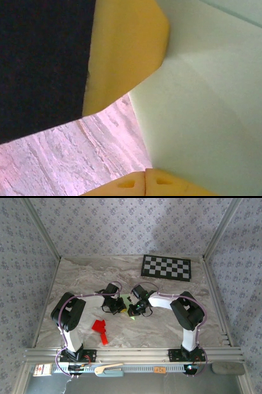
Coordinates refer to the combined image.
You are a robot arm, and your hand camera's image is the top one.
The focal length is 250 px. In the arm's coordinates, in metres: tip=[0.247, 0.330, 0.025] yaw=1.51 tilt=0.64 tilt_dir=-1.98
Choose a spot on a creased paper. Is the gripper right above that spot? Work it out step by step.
Creased paper: at (243, 101)
Spot straight below the gripper: (157, 171)
Gap right in the image ≈ 0.031 m
Gap up in the image ≈ 0.034 m
Image right, in the arm's axes = (cos(yaw), sin(yaw)) = (cos(1.51), sin(1.51)) = (0.061, 0.998)
Image up, in the arm's axes = (-sin(yaw), cos(yaw)) = (-0.998, 0.061)
Move = gap right × image right + gap up × image up = 0.031 × (0.061, 0.998) + 0.034 × (-0.998, 0.061) = (-0.032, 0.033) m
New position = tip + move = (0.247, 0.330) + (-0.032, 0.033) = (0.215, 0.363) m
Distance to move = √((-0.032)² + 0.033²) = 0.046 m
Lined up (within 0.02 m)? 0.046 ≥ 0.02, so no
